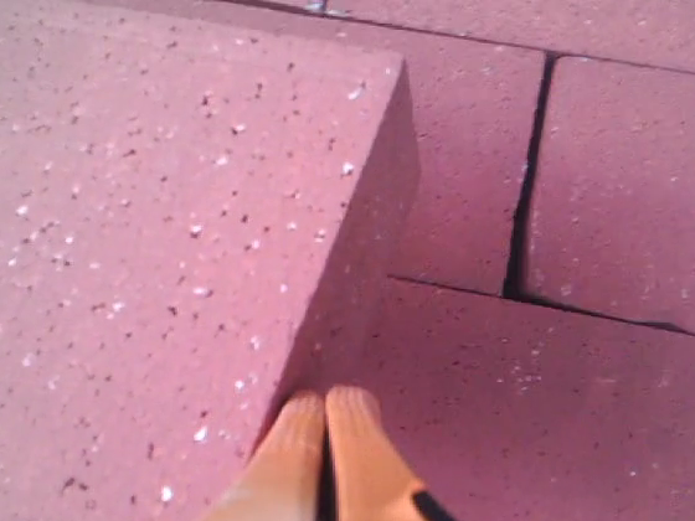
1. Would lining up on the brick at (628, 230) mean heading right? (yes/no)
yes
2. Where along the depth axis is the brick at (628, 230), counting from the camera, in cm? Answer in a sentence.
By my estimate, the brick at (628, 230) is 27.7cm from the camera.
